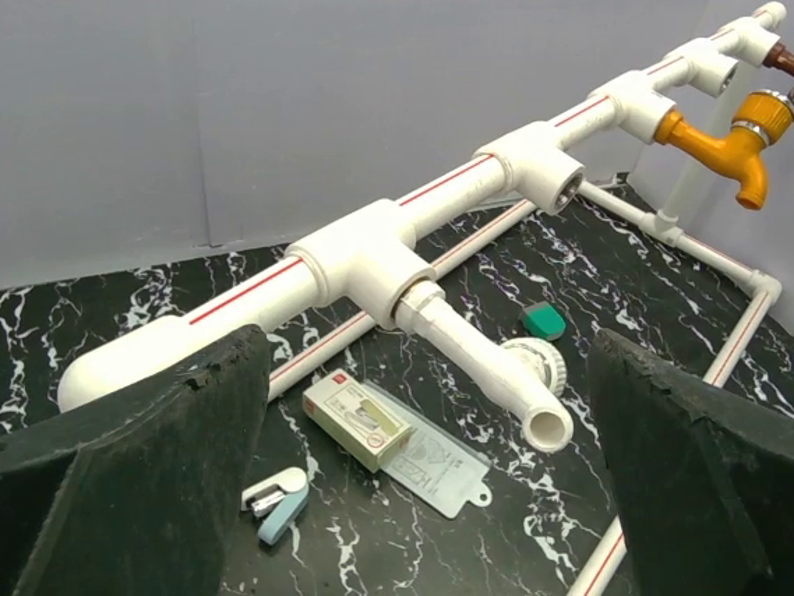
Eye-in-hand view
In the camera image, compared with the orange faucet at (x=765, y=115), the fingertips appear lower.
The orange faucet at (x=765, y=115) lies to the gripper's right.
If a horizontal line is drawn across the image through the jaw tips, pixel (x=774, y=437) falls below it.
